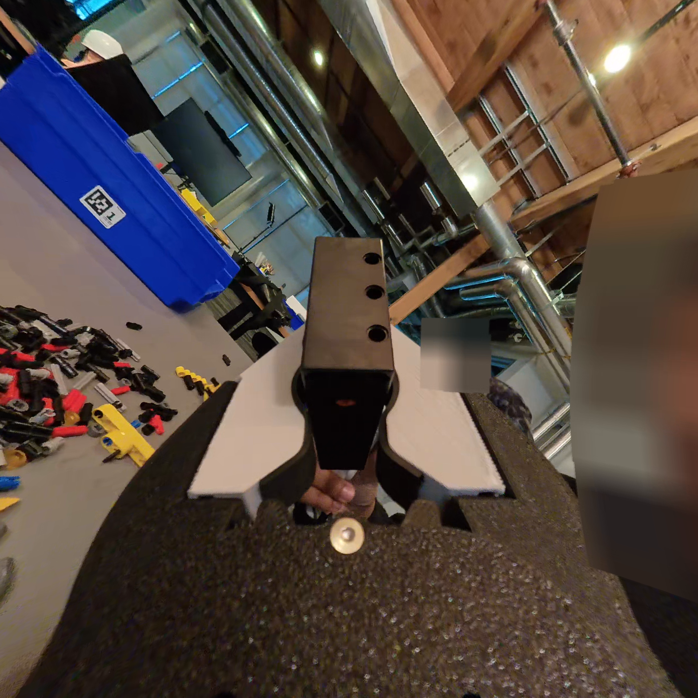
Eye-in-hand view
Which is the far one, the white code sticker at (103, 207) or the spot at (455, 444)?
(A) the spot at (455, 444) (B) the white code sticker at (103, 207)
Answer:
(B) the white code sticker at (103, 207)
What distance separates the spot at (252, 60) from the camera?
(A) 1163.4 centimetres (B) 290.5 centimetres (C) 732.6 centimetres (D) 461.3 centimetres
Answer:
(D) 461.3 centimetres
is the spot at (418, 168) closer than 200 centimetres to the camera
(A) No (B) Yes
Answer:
(A) No
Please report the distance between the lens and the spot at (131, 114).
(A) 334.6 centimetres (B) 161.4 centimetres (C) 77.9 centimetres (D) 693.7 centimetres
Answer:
(B) 161.4 centimetres
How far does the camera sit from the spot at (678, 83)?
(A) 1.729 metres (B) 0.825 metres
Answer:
(A) 1.729 metres
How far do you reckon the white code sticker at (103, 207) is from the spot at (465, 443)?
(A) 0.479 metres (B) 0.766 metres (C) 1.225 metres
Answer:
(A) 0.479 metres
